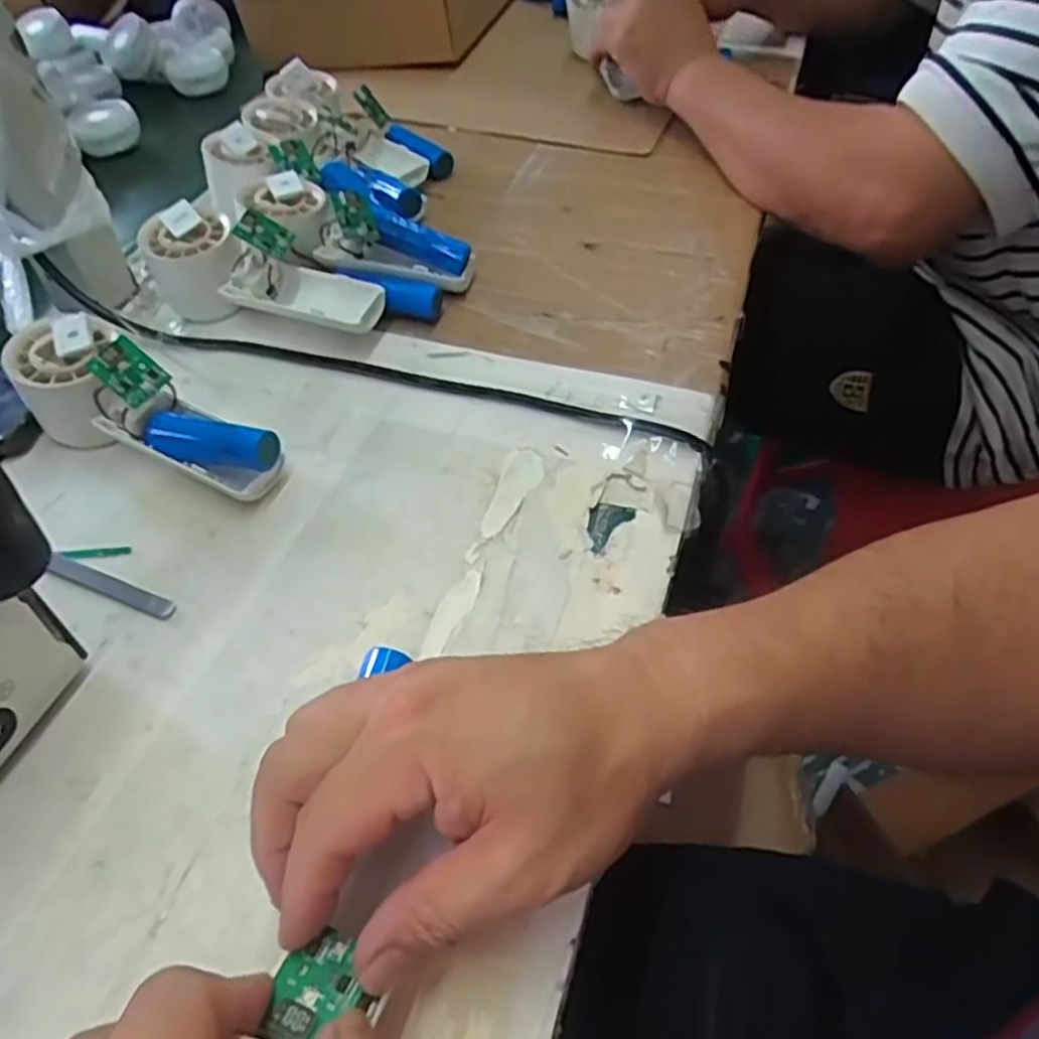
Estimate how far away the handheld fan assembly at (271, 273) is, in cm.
49.7
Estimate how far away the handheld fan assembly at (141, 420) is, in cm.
42.0
